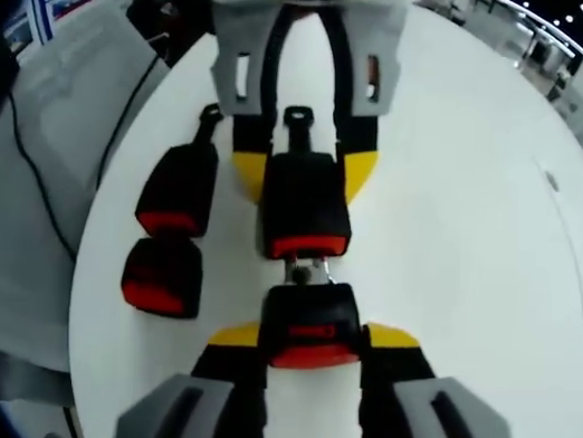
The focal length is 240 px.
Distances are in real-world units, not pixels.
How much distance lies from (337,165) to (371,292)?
0.084 m

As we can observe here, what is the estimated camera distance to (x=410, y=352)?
72 millimetres

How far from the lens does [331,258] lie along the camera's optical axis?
152 millimetres

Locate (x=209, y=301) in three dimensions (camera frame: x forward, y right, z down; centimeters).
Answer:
(14.0, -5.3, 5.3)

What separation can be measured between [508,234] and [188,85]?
41.9 centimetres

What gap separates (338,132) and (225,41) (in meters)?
0.080

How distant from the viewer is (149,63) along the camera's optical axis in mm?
267

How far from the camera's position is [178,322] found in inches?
5.22

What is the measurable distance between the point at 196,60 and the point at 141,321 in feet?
1.263

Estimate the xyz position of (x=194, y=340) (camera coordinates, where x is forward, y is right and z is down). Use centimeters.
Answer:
(12.8, -6.3, 7.7)

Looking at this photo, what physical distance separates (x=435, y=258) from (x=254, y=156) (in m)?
0.144

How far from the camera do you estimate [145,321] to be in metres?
0.132

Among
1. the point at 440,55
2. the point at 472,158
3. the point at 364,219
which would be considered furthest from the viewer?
the point at 440,55

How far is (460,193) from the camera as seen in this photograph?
176 millimetres

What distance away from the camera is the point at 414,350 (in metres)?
0.073

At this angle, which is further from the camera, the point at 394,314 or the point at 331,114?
the point at 331,114

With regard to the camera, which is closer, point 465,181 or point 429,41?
point 465,181

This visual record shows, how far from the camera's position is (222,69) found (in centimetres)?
9.8

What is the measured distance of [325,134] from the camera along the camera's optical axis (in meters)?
0.206

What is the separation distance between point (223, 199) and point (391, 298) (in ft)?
0.456

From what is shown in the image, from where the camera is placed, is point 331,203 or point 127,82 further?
point 127,82

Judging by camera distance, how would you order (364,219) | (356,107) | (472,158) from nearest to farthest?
(356,107), (364,219), (472,158)

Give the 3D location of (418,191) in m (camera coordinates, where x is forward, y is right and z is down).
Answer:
(0.177, 0.105, -0.023)
